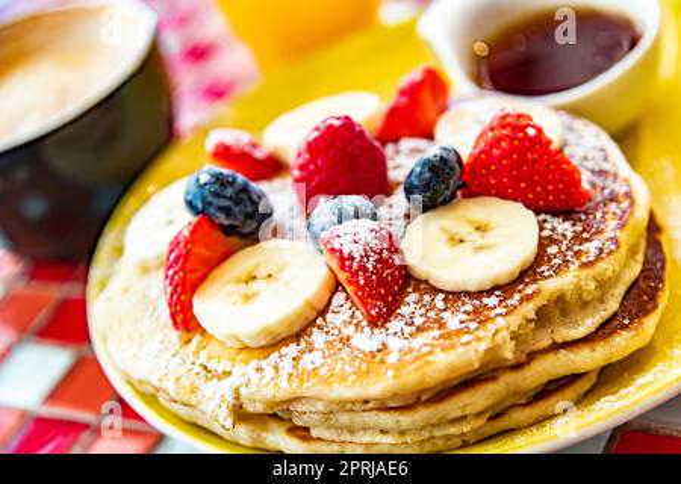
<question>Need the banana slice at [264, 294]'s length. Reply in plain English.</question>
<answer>At its longest, the banana slice at [264, 294] measures roughly 0.03 m.</answer>
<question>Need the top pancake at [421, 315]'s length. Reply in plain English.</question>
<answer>At its longest, the top pancake at [421, 315] measures roughly 0.11 m.</answer>
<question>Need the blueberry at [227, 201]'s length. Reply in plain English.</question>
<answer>At its longest, the blueberry at [227, 201] measures roughly 0.02 m.</answer>
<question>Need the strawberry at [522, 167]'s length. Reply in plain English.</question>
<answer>At its longest, the strawberry at [522, 167] measures roughly 0.03 m.</answer>
